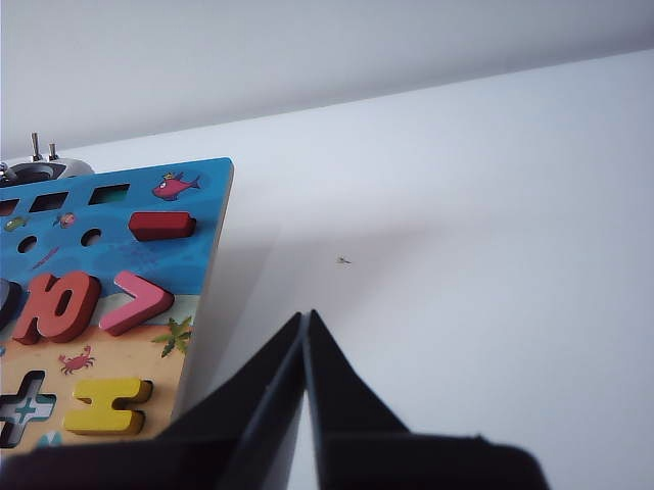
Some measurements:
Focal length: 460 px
| pixel <330, 140> depth value | 45 centimeters |
| distance pixel <452, 27> to pixel <521, 199> | 23 centimeters |
| pixel <521, 199> distance from viewpoint | 32 centimeters |
| spatial distance pixel <540, 161> to pixel <437, 49> | 19 centimeters |
| pixel <452, 27> depth from viewpoint | 46 centimeters |
